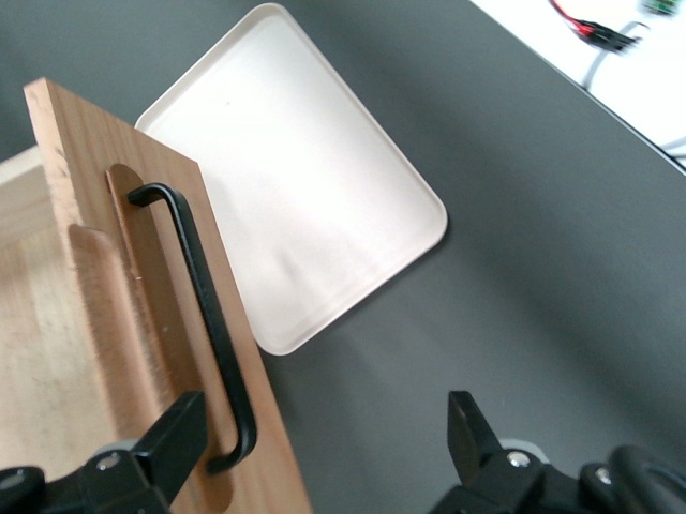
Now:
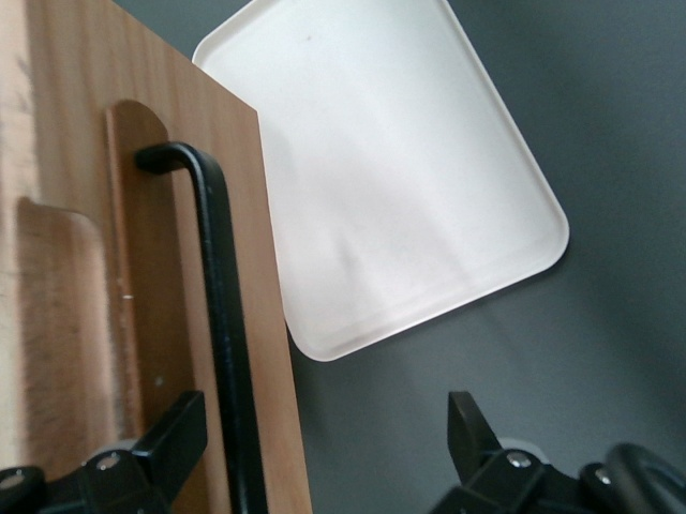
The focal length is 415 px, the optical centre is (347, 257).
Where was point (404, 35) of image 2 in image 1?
[301, 90]
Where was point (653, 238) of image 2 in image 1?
[504, 205]
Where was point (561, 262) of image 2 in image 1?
[446, 236]
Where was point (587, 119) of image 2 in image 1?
[443, 130]
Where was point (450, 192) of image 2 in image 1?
[357, 200]
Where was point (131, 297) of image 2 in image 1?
[140, 278]
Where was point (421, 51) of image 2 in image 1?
[316, 100]
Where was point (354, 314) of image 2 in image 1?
[303, 310]
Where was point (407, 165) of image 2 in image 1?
[322, 186]
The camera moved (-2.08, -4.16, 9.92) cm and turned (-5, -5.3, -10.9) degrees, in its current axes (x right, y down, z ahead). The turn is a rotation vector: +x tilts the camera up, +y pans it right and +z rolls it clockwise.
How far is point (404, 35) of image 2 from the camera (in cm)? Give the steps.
Match in image 1: (301, 90)
Lens distortion: small
With the camera's turn undone = (301, 90) rotated by (5, 5.3, 10.9) degrees = (375, 45)
Parallax in x = 375 - 404 = -29 px
Pixels from centre = 375 - 347 = 28 px
Depth = (focal length · move right - pixels from centre · move ahead) / parallax = (415 · (-2.08) - 28 · 9.92) / (-29) = (-863.2 - 277.76) / (-29) = -1140.96 / (-29) = 39.3 cm
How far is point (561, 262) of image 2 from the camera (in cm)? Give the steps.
Match in image 1: (446, 236)
Lens distortion: small
With the camera's turn undone = (446, 236) rotated by (5, 5.3, 10.9) degrees = (494, 222)
Parallax in x = 494 - 561 = -67 px
Pixels from centre = 494 - 347 = 147 px
Depth = (focal length · move right - pixels from centre · move ahead) / parallax = (415 · (-2.08) - 147 · 9.92) / (-67) = (-863.2 - 1458.24) / (-67) = -2321.44 / (-67) = 34.6 cm
